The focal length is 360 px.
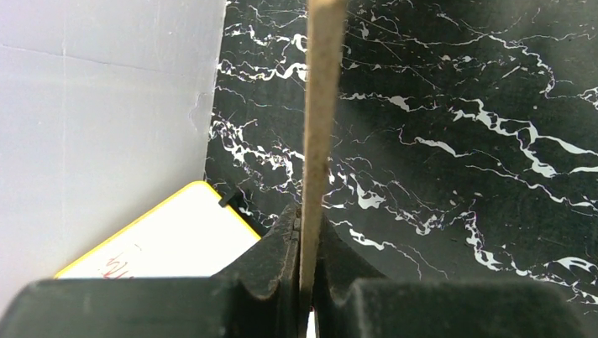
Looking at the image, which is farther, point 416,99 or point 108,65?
point 108,65

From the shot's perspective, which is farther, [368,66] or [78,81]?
[78,81]

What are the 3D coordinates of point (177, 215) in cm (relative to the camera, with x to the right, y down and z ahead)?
(-19.9, 7.6, 60.3)

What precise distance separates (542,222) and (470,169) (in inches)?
3.22

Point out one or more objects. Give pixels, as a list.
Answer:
- board [323,91]

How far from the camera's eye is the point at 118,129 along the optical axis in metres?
0.560

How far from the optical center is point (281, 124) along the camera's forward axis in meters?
0.545

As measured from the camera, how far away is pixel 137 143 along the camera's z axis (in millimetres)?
588

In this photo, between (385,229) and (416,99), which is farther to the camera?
(385,229)

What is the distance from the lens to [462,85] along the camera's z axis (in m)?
0.369

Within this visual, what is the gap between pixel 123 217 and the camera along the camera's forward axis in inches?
23.92

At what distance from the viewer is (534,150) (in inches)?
12.97

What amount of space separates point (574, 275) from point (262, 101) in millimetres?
446

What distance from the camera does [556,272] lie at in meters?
0.325

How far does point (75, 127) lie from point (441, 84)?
487 millimetres

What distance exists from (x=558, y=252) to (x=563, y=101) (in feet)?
0.449

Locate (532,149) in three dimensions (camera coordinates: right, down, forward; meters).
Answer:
(0.220, -0.018, 0.330)

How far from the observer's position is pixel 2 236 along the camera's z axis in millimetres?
493
